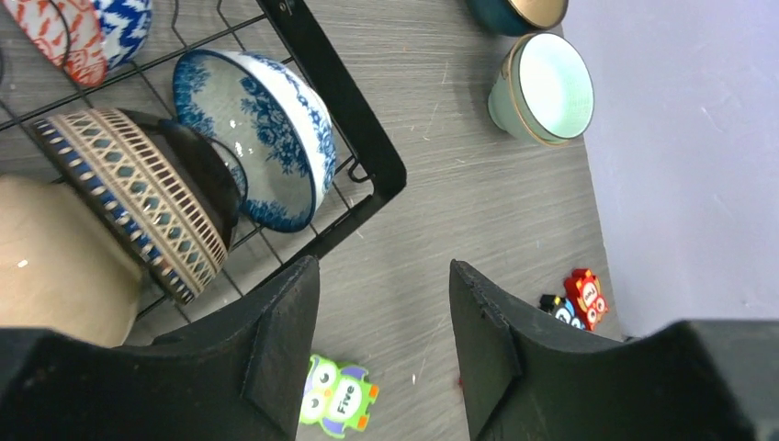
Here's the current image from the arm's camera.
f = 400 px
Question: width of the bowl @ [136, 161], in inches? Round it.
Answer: 4

